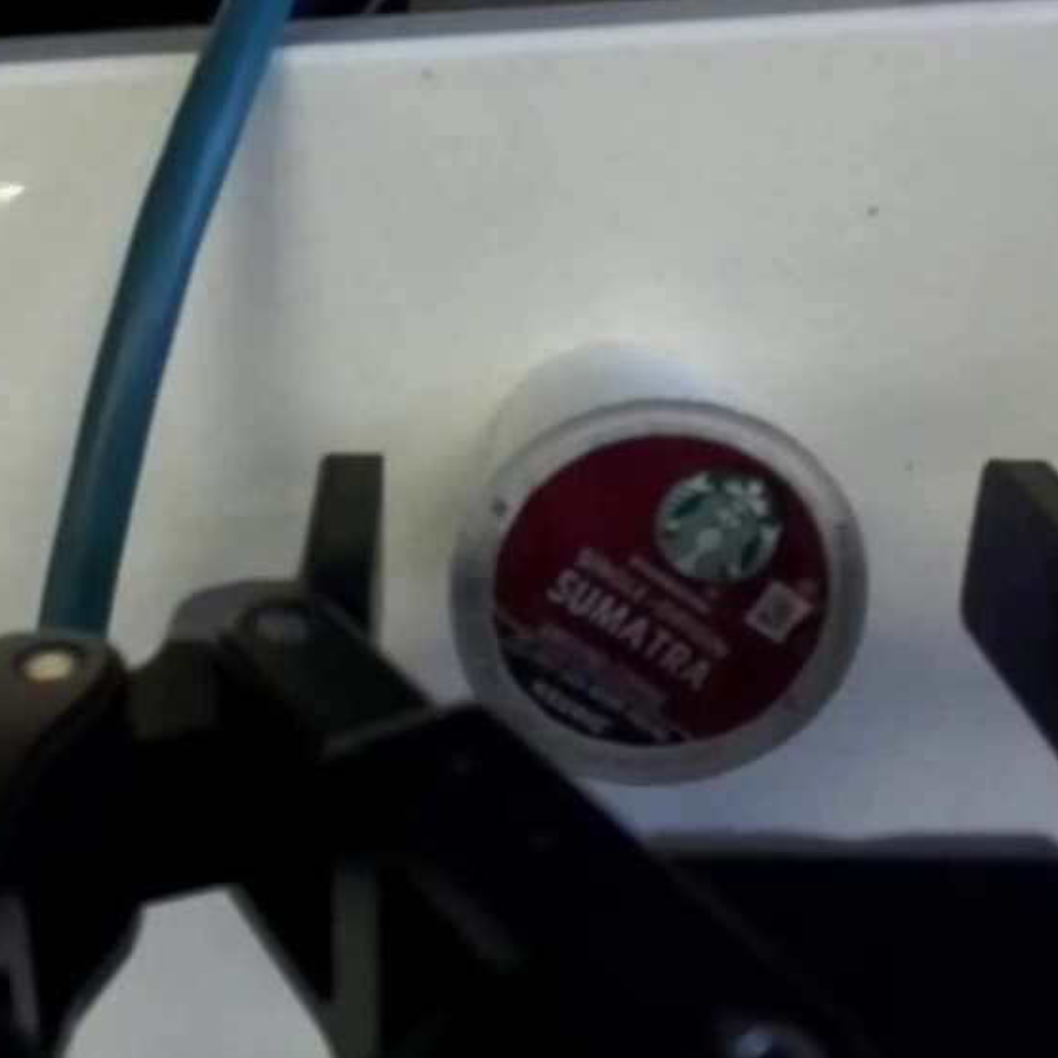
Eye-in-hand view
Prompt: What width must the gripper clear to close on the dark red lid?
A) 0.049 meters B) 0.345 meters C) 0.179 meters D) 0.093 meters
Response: A

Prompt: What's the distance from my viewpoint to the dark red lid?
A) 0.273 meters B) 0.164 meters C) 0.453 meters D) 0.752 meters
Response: B

